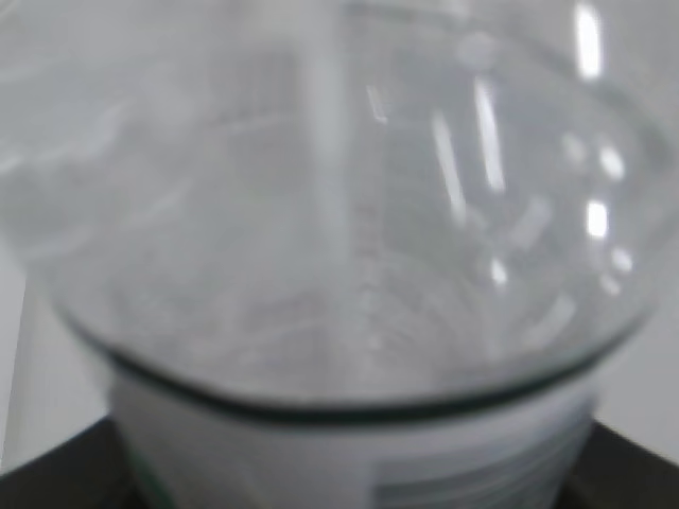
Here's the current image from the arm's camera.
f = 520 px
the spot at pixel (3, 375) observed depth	0.40 m.
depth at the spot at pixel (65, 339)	0.42 m.
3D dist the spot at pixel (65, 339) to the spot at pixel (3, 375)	0.05 m.
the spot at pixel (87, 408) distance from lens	0.40 m.
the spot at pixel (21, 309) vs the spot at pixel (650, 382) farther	The spot at pixel (21, 309).
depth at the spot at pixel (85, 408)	0.40 m.
